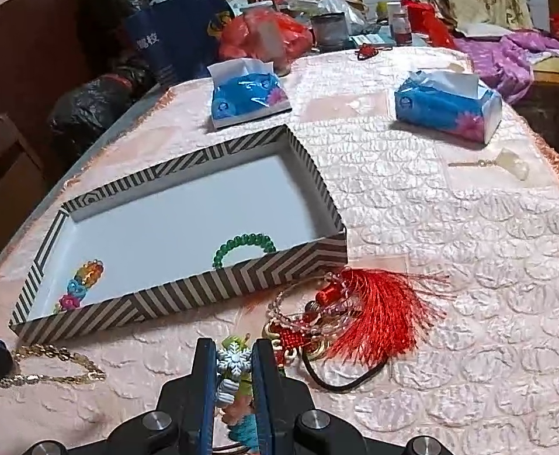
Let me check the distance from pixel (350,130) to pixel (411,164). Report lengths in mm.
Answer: My estimate is 122 millimetres.
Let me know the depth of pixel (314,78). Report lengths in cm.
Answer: Estimated at 70.0 centimetres.
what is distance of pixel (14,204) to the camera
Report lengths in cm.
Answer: Roughly 81.1 centimetres.
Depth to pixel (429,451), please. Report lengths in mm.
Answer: Maybe 64 millimetres.
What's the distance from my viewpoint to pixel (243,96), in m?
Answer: Close to 0.572 metres.
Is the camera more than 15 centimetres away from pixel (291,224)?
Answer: Yes.
